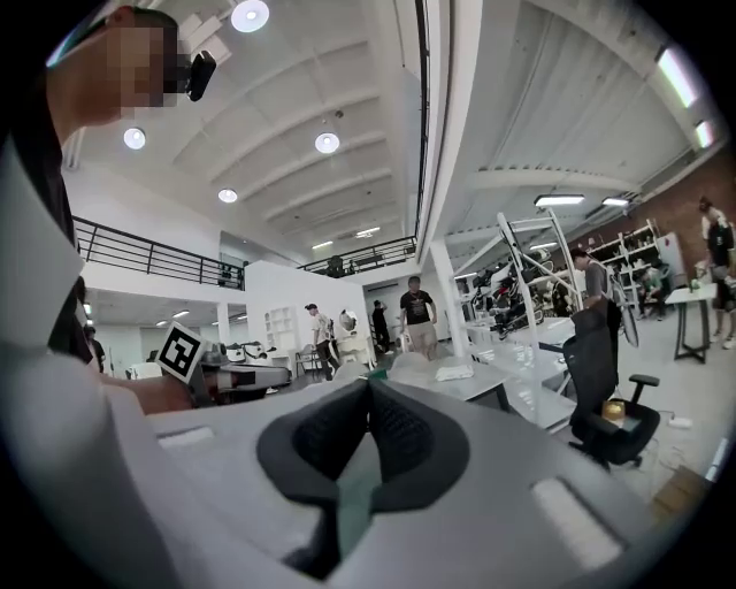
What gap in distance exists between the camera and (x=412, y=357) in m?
1.500

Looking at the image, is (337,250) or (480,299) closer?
(480,299)

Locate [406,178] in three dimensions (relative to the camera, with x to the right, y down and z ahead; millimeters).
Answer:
(1205, -3598, 4771)

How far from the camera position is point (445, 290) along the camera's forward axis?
312.8 centimetres

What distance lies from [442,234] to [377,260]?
3.546 meters

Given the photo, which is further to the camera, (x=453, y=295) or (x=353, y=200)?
(x=353, y=200)

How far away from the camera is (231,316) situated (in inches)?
238.74

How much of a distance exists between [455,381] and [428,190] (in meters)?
2.404

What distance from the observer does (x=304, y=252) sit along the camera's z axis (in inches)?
377.81

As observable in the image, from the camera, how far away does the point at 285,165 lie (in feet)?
15.290

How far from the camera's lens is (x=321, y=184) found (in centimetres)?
588.0

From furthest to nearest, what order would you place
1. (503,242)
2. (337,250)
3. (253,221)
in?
(337,250) > (253,221) > (503,242)

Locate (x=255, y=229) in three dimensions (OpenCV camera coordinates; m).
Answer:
(-4.848, -2.785, 6.480)

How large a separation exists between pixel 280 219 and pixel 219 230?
9.634 feet

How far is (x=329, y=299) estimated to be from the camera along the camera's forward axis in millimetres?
4612

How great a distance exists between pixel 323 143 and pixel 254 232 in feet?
16.684

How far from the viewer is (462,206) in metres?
2.575

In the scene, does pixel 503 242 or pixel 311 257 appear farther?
pixel 311 257

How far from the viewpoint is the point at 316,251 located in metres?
9.671

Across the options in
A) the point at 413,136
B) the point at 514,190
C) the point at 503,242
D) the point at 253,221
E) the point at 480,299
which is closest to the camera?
the point at 503,242

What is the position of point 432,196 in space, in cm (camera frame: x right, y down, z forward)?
(97.4, -146.6, 230.7)

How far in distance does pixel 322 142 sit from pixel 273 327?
16.609ft

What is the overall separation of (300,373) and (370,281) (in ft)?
11.955
